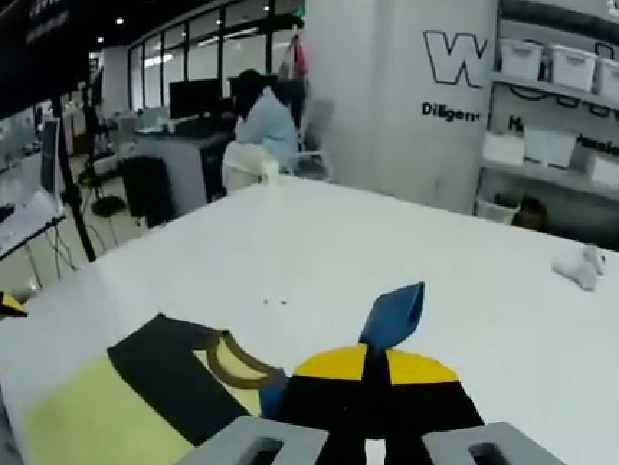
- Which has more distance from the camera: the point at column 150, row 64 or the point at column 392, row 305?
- the point at column 150, row 64
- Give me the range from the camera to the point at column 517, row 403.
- 12.1 inches
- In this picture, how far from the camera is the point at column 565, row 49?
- 39.5 inches
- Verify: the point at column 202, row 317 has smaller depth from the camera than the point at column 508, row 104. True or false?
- true
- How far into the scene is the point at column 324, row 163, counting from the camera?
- 84.6 inches
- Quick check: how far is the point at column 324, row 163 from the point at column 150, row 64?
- 210.9 inches
